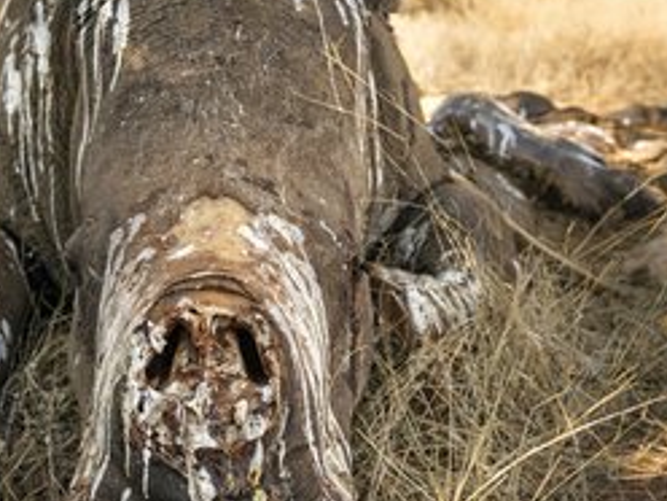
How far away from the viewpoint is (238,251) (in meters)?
1.85

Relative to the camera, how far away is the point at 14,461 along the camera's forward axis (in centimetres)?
254

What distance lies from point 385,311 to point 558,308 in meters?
1.02

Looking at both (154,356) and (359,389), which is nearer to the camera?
(154,356)

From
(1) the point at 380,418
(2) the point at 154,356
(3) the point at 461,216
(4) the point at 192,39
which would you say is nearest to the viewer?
(2) the point at 154,356

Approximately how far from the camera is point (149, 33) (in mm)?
2321

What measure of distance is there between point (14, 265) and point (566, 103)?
6402 mm

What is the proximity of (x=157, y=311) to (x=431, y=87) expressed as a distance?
7.59 meters

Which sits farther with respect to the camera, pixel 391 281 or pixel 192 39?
pixel 391 281

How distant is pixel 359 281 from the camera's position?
2.32 m

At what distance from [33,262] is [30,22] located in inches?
27.6

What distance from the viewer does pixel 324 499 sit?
1762mm

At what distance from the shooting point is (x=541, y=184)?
5046 mm

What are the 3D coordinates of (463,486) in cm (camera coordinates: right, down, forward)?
(30, 53, 232)

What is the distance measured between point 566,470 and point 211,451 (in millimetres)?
1352

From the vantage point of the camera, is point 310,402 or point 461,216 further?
point 461,216

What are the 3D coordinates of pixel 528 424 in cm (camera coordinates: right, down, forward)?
(50, 44, 261)

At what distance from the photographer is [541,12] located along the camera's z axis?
486 inches

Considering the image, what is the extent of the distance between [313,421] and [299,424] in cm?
5

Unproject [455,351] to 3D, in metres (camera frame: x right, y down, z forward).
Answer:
(0.34, 0.28, 2.84)

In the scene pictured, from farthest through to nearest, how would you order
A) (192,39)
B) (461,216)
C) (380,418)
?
(461,216) > (380,418) > (192,39)

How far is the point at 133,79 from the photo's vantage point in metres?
2.25

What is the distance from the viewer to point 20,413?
2.74m
